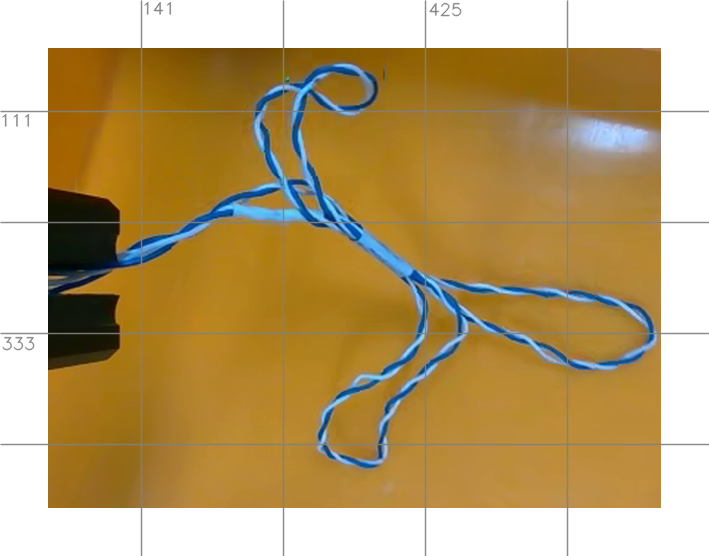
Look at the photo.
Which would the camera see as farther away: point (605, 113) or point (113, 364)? point (113, 364)
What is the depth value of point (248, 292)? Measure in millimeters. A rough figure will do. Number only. 180
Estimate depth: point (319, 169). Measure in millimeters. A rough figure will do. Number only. 178
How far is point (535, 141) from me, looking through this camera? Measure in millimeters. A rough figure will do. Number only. 166
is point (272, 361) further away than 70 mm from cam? yes
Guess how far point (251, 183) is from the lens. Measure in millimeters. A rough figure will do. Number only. 182
